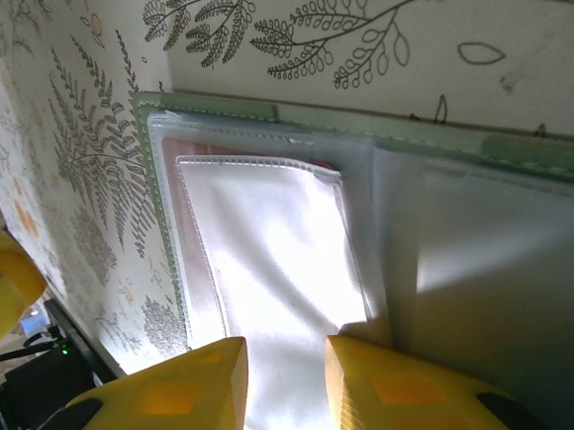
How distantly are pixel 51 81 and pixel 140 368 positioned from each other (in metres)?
0.187

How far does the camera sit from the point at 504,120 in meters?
0.056

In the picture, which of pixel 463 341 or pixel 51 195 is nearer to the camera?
pixel 463 341

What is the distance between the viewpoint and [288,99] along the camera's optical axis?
84mm

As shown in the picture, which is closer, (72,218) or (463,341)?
(463,341)

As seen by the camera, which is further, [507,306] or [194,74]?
[194,74]

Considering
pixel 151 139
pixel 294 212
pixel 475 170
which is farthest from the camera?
pixel 151 139

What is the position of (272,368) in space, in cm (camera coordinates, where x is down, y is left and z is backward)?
(4.8, 0.5, -12.2)

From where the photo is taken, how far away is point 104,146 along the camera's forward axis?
6.70 inches

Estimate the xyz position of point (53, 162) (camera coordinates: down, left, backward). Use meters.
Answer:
(-0.033, 0.147, -0.240)

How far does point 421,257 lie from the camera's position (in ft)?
0.236

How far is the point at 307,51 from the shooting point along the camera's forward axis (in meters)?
0.076

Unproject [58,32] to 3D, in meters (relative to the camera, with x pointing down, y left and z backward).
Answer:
(-0.079, 0.099, -0.163)

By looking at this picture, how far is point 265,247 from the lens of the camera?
99mm

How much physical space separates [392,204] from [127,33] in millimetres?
105

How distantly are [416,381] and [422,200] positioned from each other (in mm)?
32

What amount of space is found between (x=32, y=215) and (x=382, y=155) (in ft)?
1.262

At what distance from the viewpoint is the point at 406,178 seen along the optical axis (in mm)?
68

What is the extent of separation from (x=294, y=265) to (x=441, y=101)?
50 millimetres

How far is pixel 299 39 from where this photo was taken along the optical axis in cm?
7.7

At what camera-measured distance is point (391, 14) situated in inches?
2.45

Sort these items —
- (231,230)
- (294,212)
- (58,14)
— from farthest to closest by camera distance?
(58,14) → (231,230) → (294,212)
